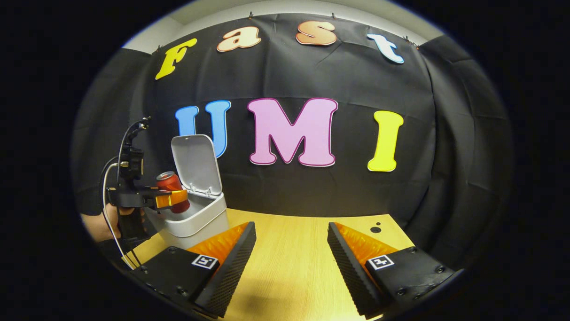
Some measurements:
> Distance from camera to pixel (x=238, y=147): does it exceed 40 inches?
nope
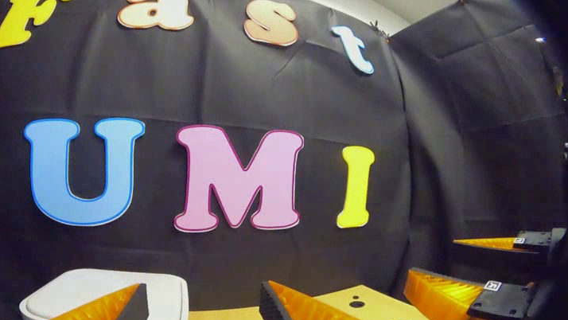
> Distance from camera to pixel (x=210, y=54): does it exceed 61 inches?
nope
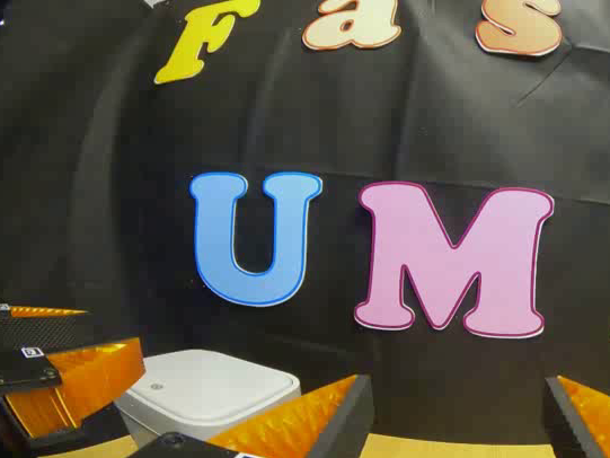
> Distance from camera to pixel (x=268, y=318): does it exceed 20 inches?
yep
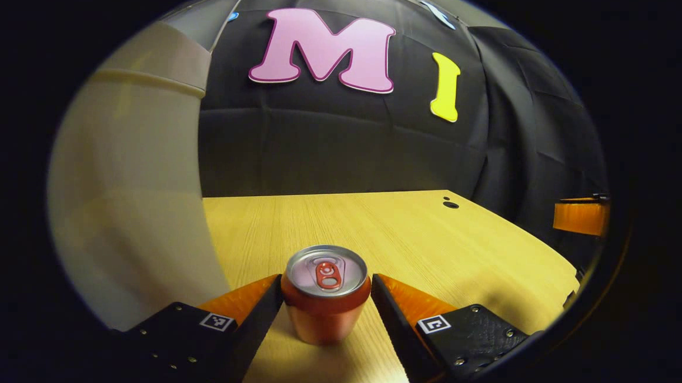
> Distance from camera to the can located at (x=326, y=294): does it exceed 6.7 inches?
nope
